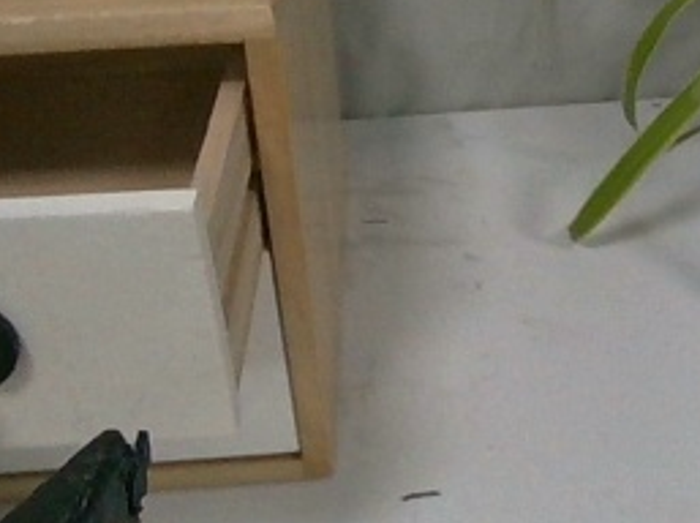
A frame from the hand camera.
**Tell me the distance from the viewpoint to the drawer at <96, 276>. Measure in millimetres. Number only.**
284

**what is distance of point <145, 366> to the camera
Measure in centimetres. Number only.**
30.2

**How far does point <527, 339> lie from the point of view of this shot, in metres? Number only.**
0.536

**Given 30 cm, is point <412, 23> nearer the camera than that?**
no

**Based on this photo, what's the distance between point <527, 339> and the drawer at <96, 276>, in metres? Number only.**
0.296

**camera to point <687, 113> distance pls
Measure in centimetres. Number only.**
51.7

